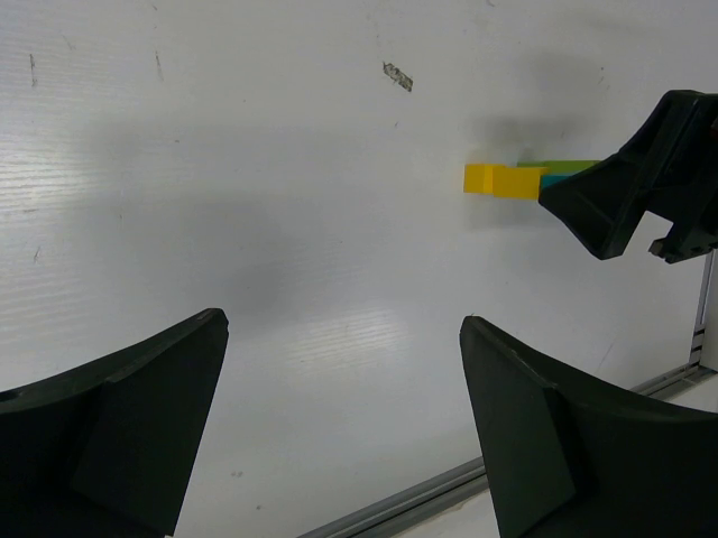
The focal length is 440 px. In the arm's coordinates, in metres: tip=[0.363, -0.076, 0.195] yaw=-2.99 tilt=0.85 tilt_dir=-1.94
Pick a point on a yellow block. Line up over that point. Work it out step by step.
Yellow block: at (499, 179)
Going straight down, the gripper lands at: (222, 257)
Error right in the picture: about 0.227 m
Error up in the picture: about 0.055 m
Picture right, in the arm's axes = (cos(yaw), sin(yaw)) = (cos(-2.99), sin(-2.99)) = (-0.989, -0.151)
Picture up, in the arm's axes = (-sin(yaw), cos(yaw)) = (0.151, -0.989)
Move = error right * picture right + error up * picture up = 0.227 * (-0.989, -0.151) + 0.055 * (0.151, -0.989) = (-0.216, -0.089) m
Goal = tip + move = (0.363, -0.076) + (-0.216, -0.089) = (0.147, -0.165) m
Length of the move = sqrt((-0.216)^2 + (-0.089)^2) = 0.234 m
Lined up before the move (within 0.02 m)? 0.234 >= 0.02, so no
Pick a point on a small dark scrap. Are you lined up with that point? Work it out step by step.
Small dark scrap: at (393, 72)
Going straight down, the gripper lands at: (222, 257)
Error right in the picture: about 0.136 m
Error up in the picture: about 0.137 m
Picture right, in the arm's axes = (cos(yaw), sin(yaw)) = (cos(-2.99), sin(-2.99)) = (-0.989, -0.151)
Picture up, in the arm's axes = (-sin(yaw), cos(yaw)) = (0.151, -0.989)
Move = error right * picture right + error up * picture up = 0.136 * (-0.989, -0.151) + 0.137 * (0.151, -0.989) = (-0.114, -0.156) m
Goal = tip + move = (0.363, -0.076) + (-0.114, -0.156) = (0.249, -0.232) m
Length of the move = sqrt((-0.114)^2 + (-0.156)^2) = 0.193 m
Lined up (within 0.02 m)? 0.193 >= 0.02, so no
